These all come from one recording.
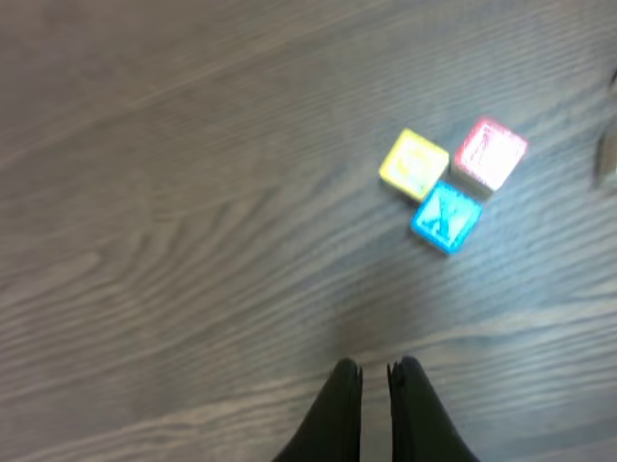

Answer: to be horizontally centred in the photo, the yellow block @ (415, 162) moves left.
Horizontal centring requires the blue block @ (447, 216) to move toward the left.
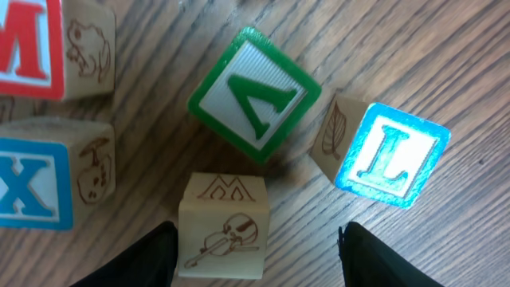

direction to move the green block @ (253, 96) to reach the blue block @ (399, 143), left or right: right
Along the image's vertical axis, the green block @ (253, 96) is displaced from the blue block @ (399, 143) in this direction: up.
